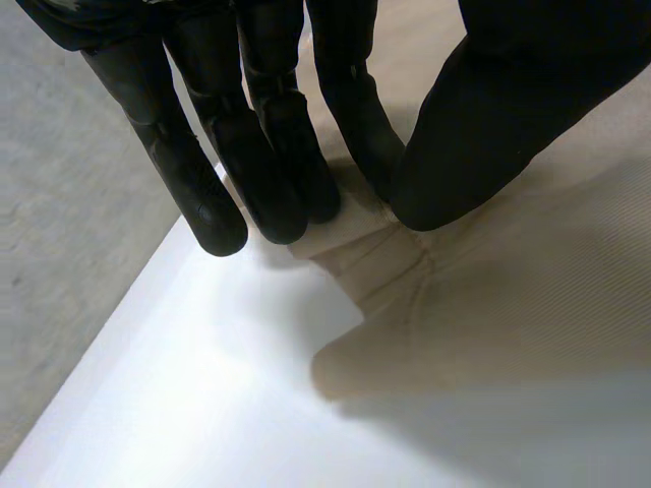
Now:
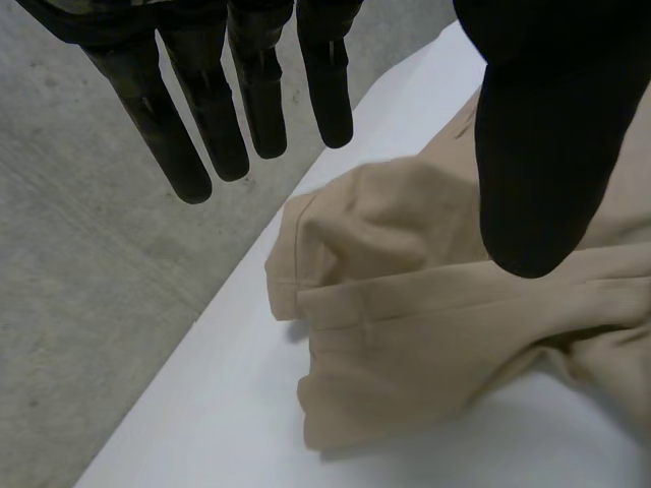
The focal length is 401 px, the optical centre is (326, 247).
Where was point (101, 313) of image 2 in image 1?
[81, 186]
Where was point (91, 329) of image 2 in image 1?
[72, 204]
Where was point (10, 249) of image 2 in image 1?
out of view
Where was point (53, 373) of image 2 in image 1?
[35, 250]
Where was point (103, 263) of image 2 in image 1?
[77, 129]
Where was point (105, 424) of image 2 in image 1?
[100, 306]
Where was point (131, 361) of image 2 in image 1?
[122, 240]
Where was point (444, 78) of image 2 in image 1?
out of view
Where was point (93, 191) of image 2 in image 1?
[53, 41]
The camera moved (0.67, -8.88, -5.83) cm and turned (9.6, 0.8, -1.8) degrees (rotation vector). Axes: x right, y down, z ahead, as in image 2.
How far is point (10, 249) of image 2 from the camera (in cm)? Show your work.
Same point in image 1: out of view, so can't triangulate
Depth ≈ 47.2 cm
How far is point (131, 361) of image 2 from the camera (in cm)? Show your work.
Same point in image 1: (122, 240)
Lens distortion: small
With the camera's turn undone = (122, 240) rotated by (-9.6, -0.8, 1.8) degrees = (112, 301)
Parallax in y = 301 - 361 = -60 px
Pixels from centre = 301 - 247 = 54 px
Depth = (focal length · move down - pixels from centre · move ahead) / parallax = (401 · (-8.88) - 54 · (-5.83)) / (-60) = (-3560.88 - (-314.82)) / (-60) = -3246.06 / (-60) = 54.1 cm
